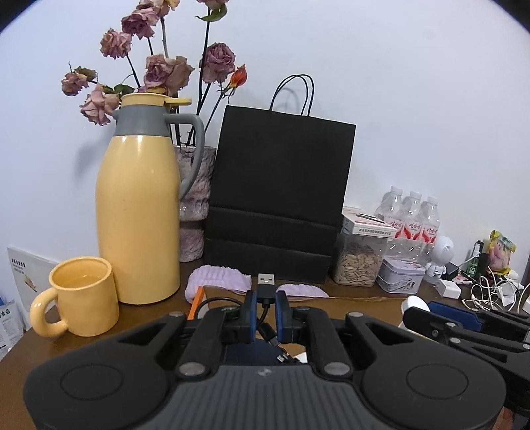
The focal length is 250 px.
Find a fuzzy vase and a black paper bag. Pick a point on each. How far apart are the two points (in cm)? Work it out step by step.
Fuzzy vase: at (194, 205), depth ≈ 45.0 cm
Black paper bag: at (282, 167), depth ≈ 43.7 cm
Gap in the image plane ≈ 17.8 cm
Depth gap = 45.0 - 43.7 = 1.3 cm
Distance = √(gap in the image plane² + depth gap²) = √(17.8² + 1.3²) = 17.8 cm
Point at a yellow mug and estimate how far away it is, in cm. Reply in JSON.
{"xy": [83, 290], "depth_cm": 22.4}
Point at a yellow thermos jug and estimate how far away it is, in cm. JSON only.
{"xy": [138, 187], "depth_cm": 28.6}
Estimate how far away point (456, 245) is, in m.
0.60
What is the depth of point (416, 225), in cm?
52.6
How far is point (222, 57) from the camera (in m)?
0.30
